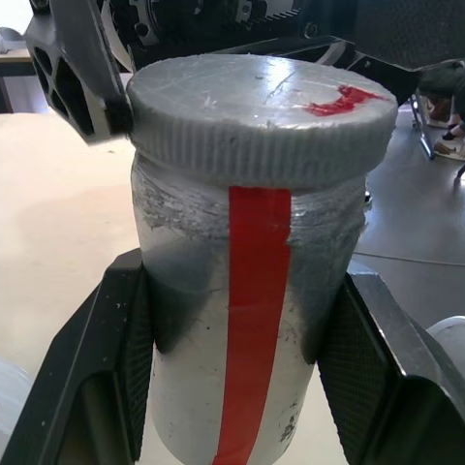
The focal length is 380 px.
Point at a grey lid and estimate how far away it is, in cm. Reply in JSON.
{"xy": [233, 120], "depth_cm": 5.5}
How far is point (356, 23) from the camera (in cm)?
10.2
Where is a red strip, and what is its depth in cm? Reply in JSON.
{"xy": [259, 210], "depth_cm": 5.8}
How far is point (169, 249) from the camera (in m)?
0.067
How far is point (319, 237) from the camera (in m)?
0.062
